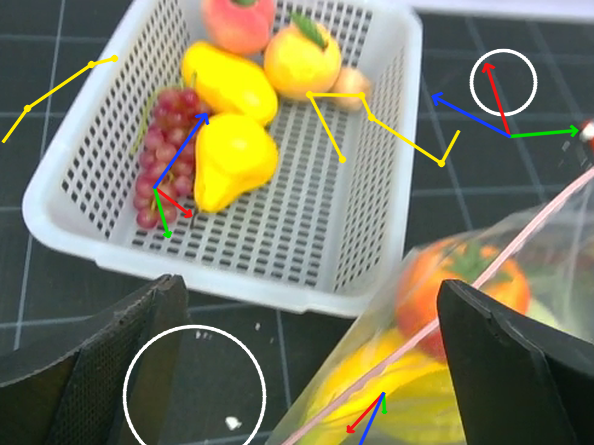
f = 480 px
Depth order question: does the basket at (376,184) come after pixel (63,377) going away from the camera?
yes
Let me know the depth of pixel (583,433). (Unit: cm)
6.8
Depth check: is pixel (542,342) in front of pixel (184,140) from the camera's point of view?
yes
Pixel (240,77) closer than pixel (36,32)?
yes
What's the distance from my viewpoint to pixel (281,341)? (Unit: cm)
40.6
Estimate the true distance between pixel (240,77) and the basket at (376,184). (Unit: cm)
17.2
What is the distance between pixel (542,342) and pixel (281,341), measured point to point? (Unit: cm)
33.5
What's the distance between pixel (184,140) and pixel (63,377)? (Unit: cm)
37.7
